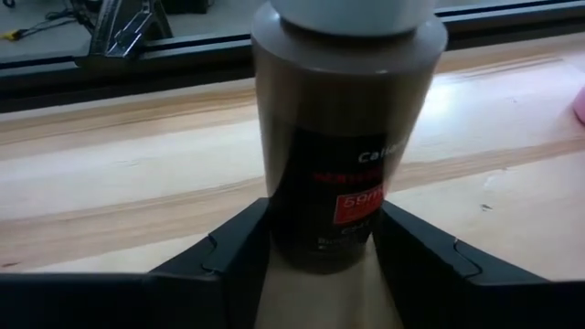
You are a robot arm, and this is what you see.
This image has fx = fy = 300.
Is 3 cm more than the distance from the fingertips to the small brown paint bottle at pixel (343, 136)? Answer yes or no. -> no
